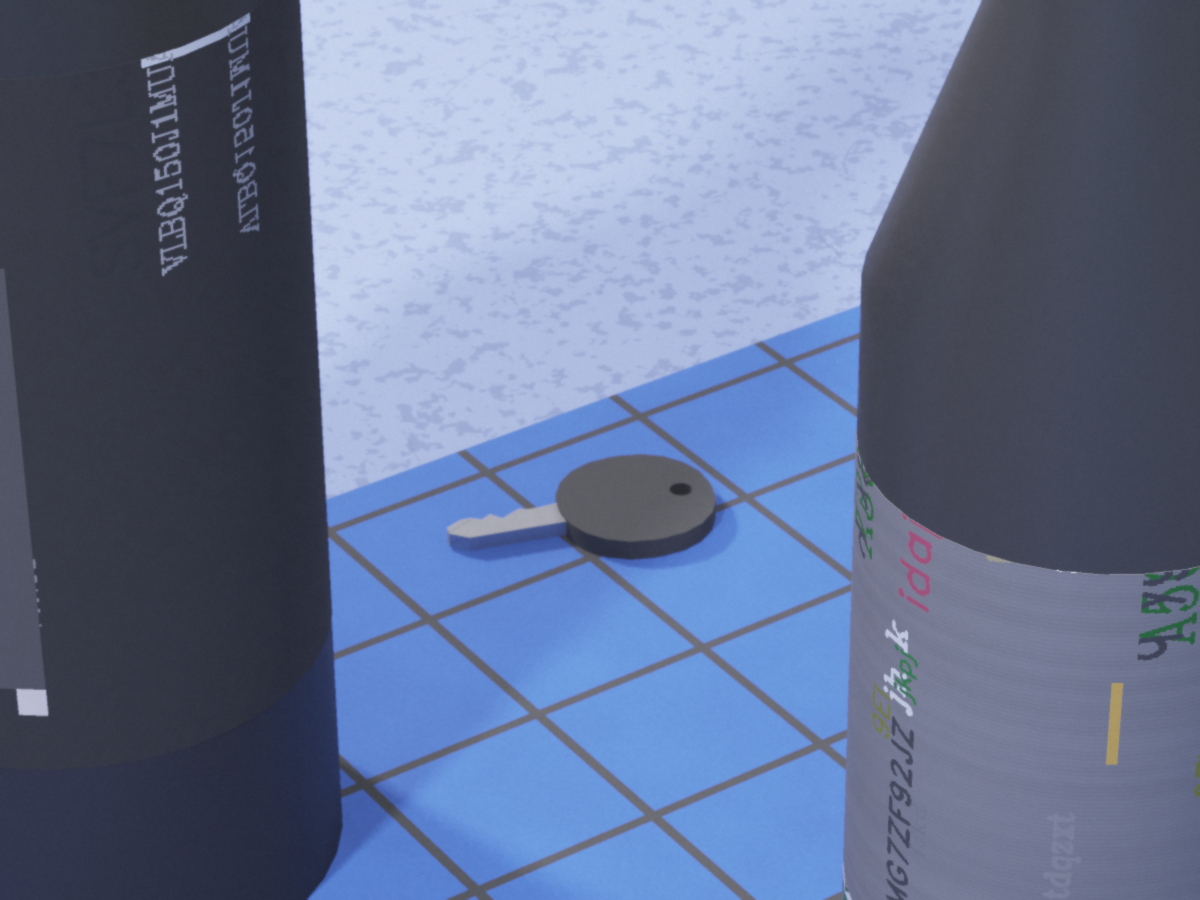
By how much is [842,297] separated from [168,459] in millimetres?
242

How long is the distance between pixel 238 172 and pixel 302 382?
0.043 meters

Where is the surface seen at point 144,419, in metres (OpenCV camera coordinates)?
(-0.062, -0.004, 0.559)

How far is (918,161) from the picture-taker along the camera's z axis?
0.495 metres

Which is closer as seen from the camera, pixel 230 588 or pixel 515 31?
pixel 230 588

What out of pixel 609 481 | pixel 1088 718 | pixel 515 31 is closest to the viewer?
pixel 1088 718

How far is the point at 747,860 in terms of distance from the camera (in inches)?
24.87

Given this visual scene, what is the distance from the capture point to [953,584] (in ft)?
1.644

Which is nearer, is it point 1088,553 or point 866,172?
point 1088,553

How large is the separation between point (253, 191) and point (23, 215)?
0.034m

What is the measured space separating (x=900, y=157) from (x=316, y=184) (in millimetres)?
117

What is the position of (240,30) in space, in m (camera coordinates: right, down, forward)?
(-0.047, -0.055, 0.542)

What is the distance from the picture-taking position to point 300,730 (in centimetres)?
60.8

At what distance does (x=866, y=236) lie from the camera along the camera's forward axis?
799 mm

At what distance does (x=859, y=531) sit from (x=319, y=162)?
1.074ft

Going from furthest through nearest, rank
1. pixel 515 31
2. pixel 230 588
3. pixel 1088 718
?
pixel 515 31 → pixel 230 588 → pixel 1088 718

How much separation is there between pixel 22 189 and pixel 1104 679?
0.154m

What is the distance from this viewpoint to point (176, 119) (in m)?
0.539

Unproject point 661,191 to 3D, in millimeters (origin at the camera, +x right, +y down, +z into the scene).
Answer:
(12, -51, 815)

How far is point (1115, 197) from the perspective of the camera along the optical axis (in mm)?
474

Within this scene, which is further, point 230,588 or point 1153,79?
point 230,588

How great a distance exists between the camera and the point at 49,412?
0.554 m

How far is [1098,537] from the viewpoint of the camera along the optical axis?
0.489 meters
